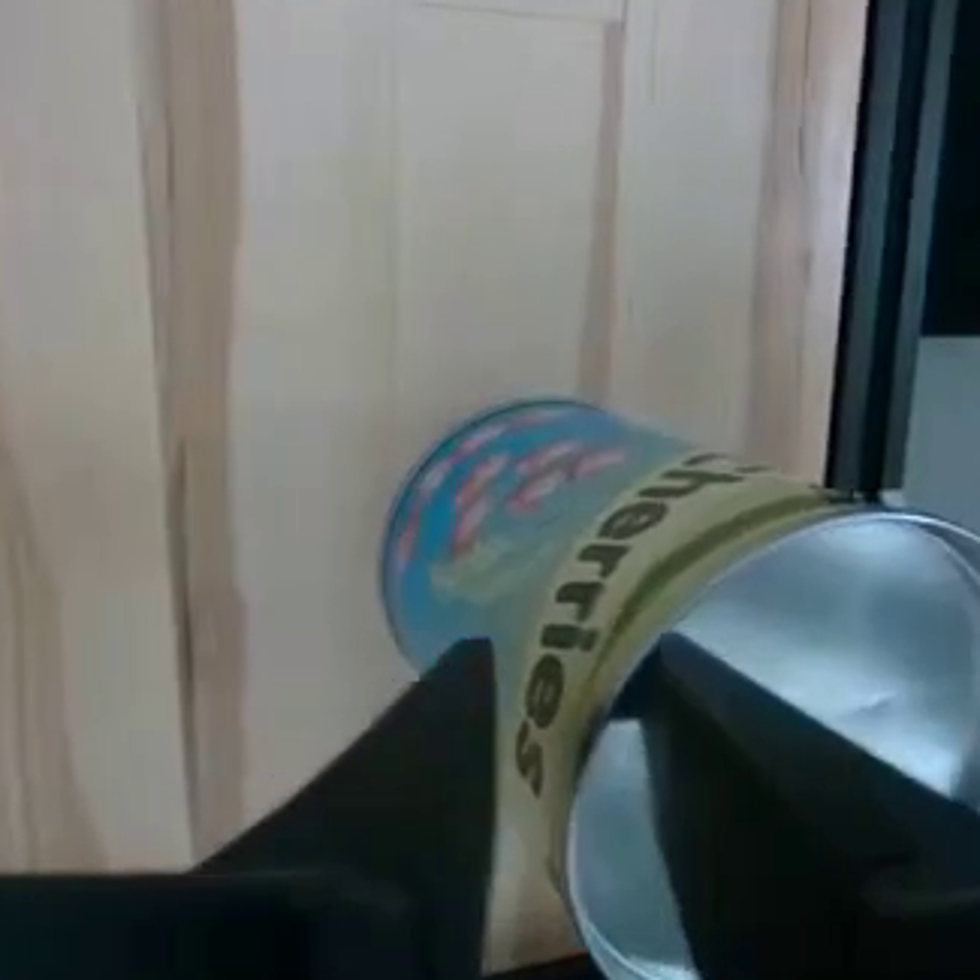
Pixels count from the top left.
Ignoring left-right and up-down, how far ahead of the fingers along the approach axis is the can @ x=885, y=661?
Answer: 1.9 cm ahead.
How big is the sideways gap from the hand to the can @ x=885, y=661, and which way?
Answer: Should be 4.4 cm to the right.
